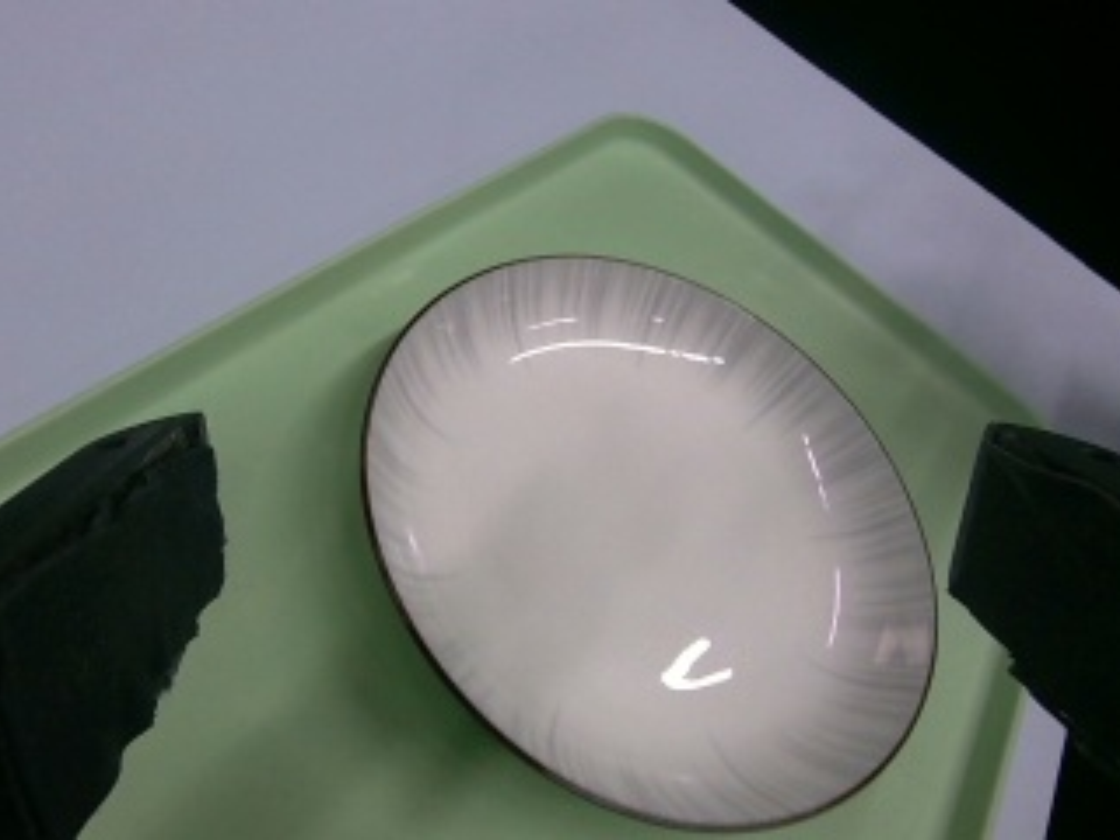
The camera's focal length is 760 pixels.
The tray is how far from the camera? -> ~18.5 centimetres
The white plate — how wide is it in reality? -> ~17.4 centimetres
what is distance of the white plate to the camera -> ~24.1 centimetres
